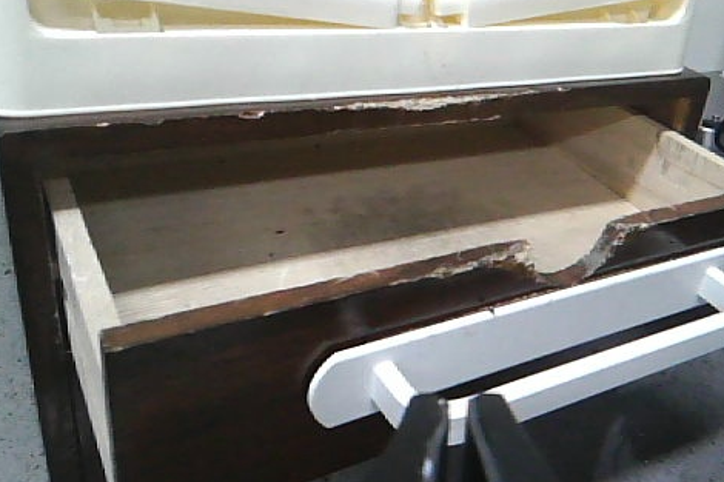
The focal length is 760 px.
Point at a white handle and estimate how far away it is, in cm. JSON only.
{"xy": [362, 379], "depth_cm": 23.6}
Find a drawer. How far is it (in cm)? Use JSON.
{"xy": [233, 251], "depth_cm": 35.0}
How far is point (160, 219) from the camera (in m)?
0.36
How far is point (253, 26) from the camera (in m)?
0.29
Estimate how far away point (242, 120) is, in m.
0.29
